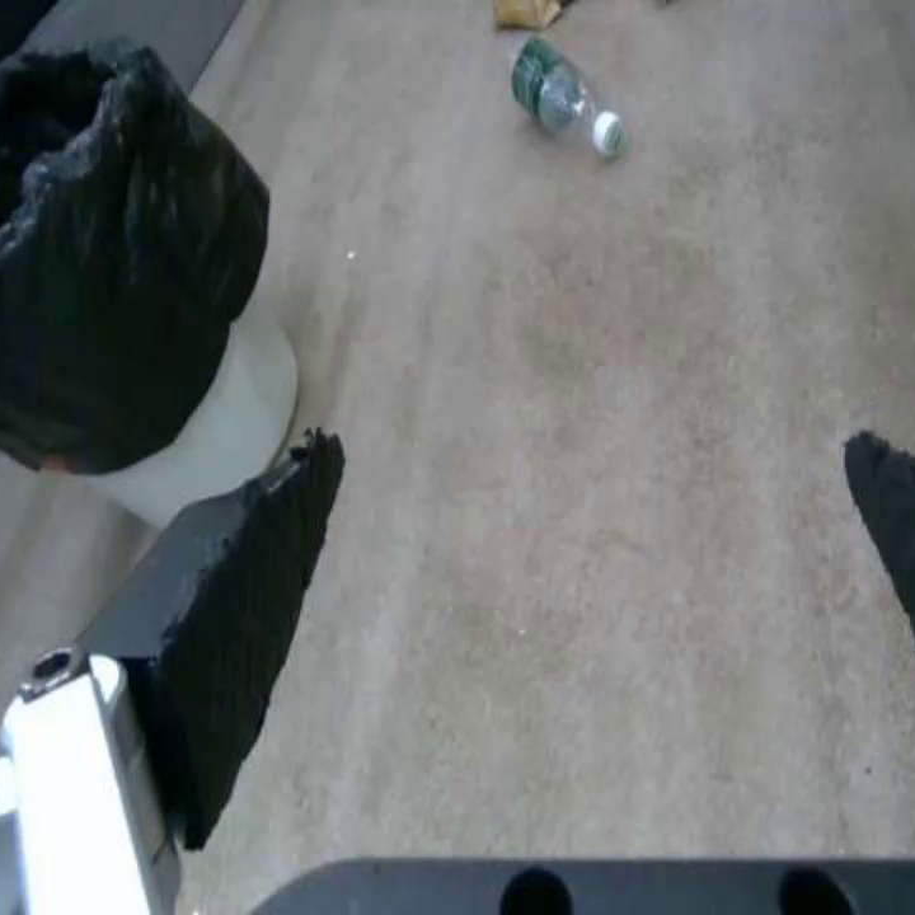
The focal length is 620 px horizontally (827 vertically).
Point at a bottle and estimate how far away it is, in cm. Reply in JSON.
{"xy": [562, 97], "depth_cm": 69.1}
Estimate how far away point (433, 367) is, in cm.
62.8
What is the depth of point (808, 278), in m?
0.535
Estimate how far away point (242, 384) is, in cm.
58.0
